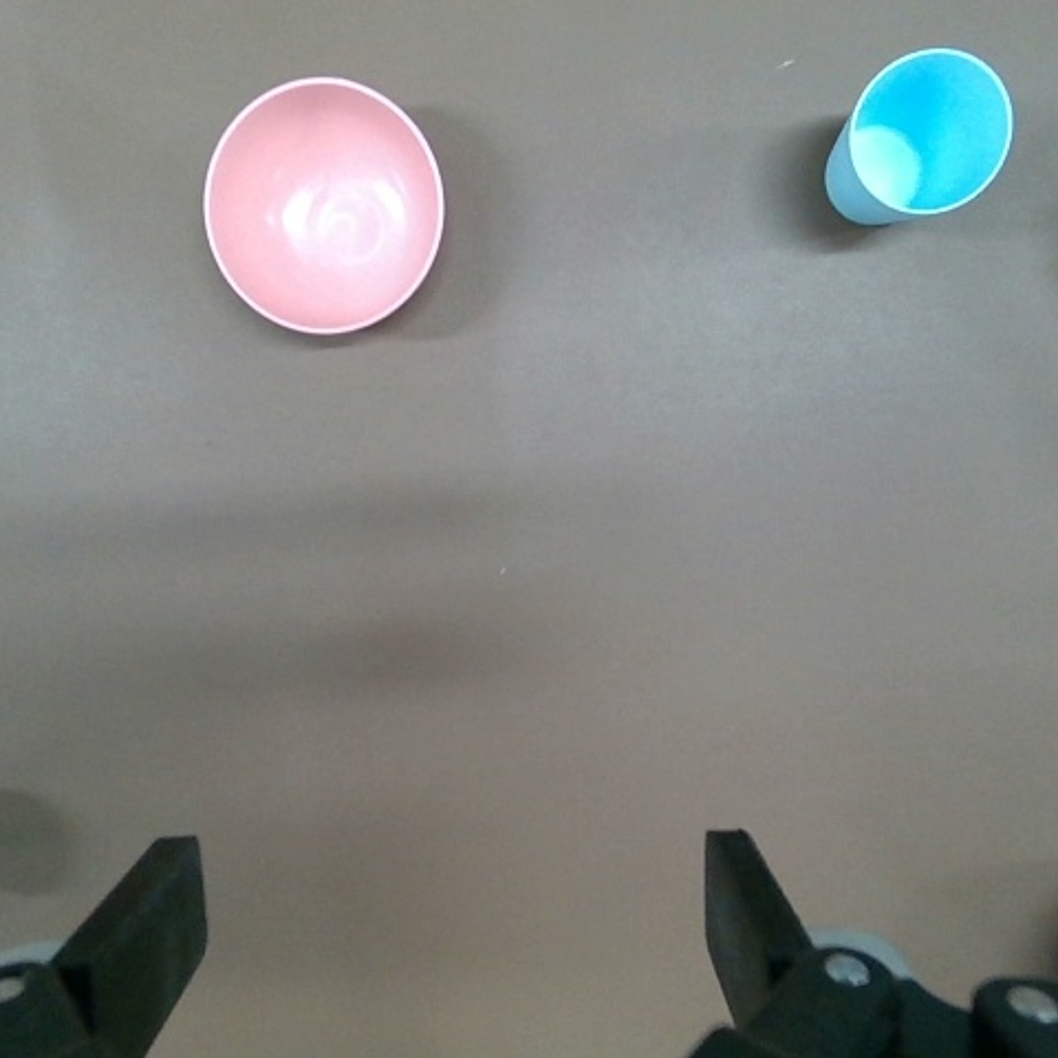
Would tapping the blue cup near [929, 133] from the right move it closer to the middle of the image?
yes

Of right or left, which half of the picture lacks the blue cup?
left

